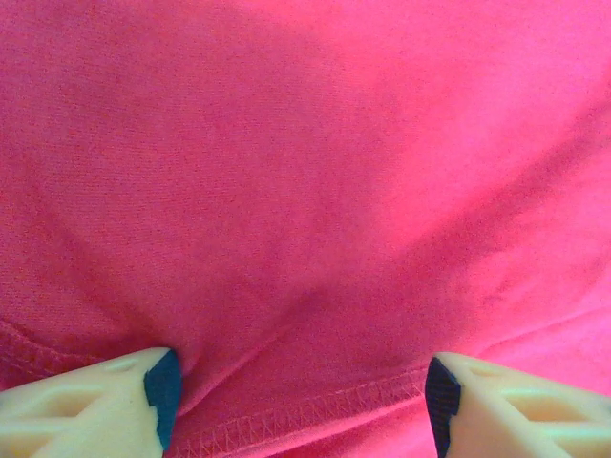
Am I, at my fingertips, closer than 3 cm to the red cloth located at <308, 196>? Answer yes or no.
no
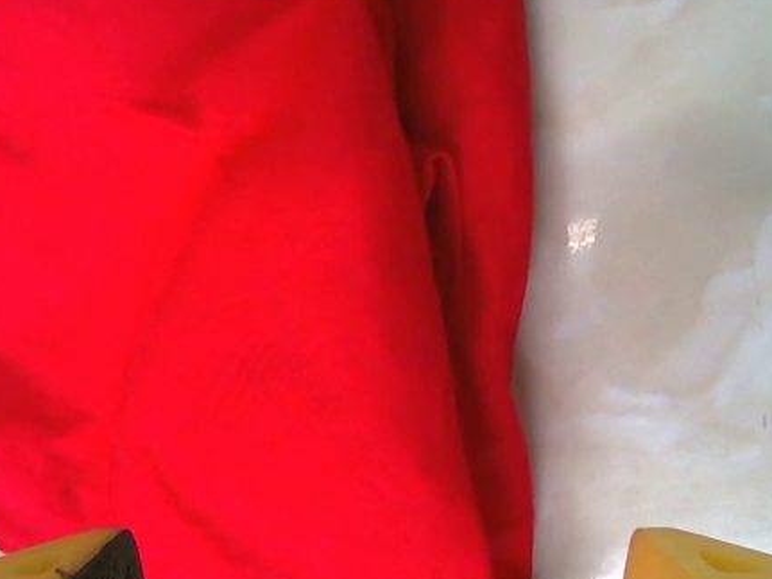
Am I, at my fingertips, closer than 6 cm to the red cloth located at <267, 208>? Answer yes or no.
no
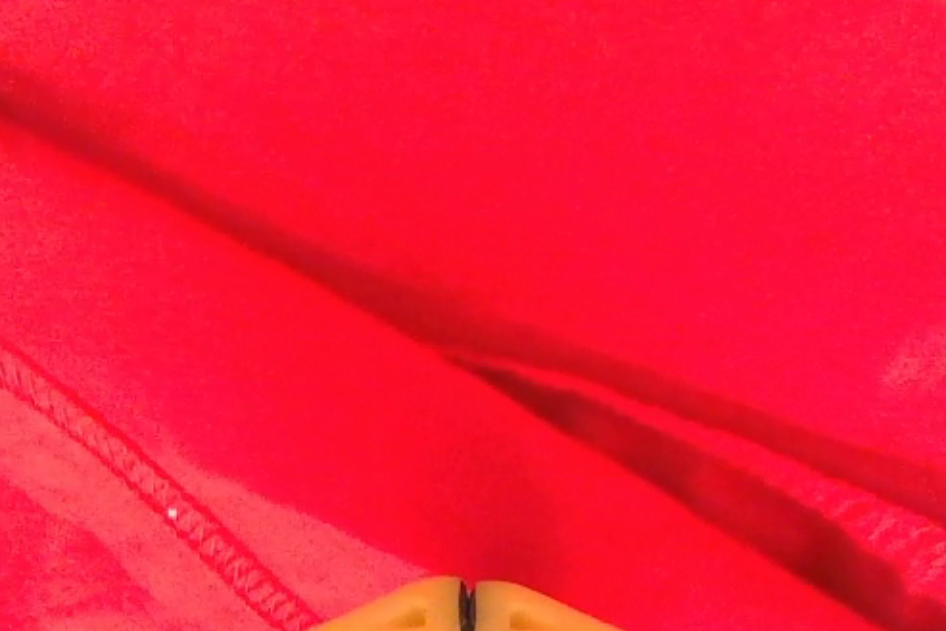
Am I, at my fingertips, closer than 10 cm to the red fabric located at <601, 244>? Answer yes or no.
yes
